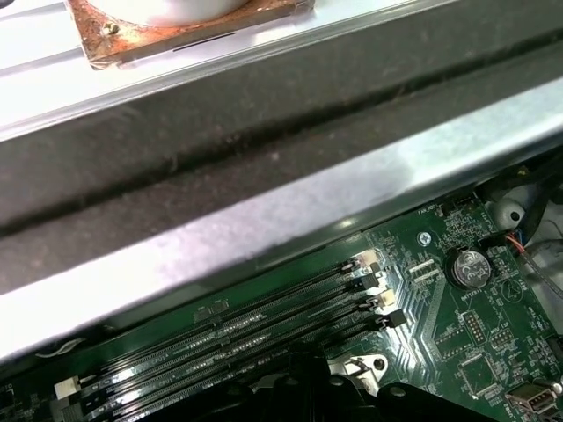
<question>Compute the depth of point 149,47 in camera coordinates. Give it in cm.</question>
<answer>22 cm</answer>
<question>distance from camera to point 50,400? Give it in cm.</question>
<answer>16 cm</answer>
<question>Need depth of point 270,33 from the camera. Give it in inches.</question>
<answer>9 in</answer>
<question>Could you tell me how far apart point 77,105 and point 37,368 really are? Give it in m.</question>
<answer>0.15 m</answer>
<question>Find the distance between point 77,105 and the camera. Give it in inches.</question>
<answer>9 in</answer>
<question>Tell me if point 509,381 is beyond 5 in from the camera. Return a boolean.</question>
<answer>true</answer>
